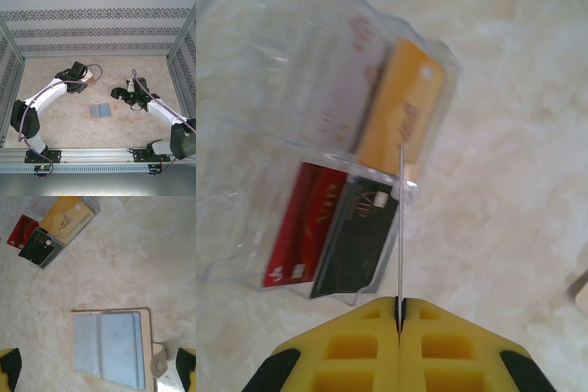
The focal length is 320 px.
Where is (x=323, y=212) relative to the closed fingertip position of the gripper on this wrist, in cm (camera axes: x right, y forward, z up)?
(-5.1, 13.5, 2.3)

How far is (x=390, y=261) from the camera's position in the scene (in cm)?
25.9

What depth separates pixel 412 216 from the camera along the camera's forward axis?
25.4 centimetres

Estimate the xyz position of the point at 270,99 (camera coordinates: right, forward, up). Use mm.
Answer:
(-116, 308, 92)

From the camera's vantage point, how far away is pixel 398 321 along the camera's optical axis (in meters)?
0.076

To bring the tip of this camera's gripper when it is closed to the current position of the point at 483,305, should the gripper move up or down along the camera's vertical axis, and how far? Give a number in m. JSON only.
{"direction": "down", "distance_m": 0.045}

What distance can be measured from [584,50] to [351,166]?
0.180 metres

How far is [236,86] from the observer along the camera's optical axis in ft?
1.062

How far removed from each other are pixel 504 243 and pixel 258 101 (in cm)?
25.8

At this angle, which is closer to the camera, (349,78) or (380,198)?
(349,78)

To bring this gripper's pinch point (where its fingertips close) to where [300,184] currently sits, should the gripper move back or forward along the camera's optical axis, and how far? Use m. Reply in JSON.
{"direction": "forward", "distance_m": 0.112}

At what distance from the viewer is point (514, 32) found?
0.762ft

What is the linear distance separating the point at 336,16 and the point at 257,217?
0.644ft

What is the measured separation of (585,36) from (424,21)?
4.61 inches

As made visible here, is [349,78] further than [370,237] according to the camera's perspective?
No

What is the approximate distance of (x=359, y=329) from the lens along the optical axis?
7.1 centimetres

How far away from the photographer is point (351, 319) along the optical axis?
0.076 m

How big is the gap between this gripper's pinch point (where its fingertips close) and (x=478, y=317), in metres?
0.161

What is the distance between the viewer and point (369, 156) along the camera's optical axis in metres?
0.217

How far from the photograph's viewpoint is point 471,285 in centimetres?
23.6

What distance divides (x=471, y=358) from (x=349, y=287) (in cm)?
18.3

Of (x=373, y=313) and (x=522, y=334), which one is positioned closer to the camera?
(x=373, y=313)

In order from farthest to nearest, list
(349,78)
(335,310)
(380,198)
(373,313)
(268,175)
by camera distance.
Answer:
1. (268,175)
2. (335,310)
3. (380,198)
4. (349,78)
5. (373,313)

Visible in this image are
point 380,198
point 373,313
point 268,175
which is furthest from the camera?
point 268,175

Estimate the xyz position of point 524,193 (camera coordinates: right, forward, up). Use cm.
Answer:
(9.3, 22.5, 0.1)

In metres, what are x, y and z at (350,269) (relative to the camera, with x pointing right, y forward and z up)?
(-0.030, 0.234, -0.054)

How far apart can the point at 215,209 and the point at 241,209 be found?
0.033 meters
